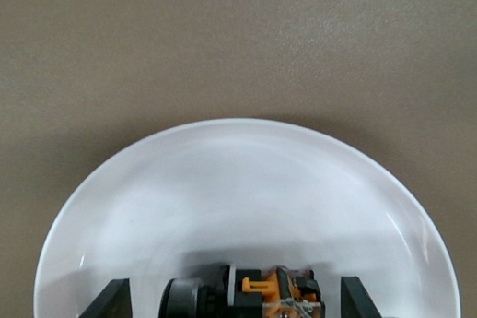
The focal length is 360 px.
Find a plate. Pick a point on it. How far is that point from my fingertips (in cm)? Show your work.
Where the fingertips would meet: pixel (235, 284), depth ≈ 16.4 cm
Plate: pixel (251, 194), depth ≈ 15.9 cm
Ahead = object depth - fingertip depth = 15.9 - 16.4 = -0.5 cm
Right of the fingertips ≈ 0.8 cm
Down from the fingertips ≈ -4.2 cm
Total distance = √(ahead² + right² + down²) = √((-0.5)² + 0.8² + (-4.2)²) = 4.3 cm
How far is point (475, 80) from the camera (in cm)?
15.1
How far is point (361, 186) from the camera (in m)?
0.152
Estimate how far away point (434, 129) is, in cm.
15.6
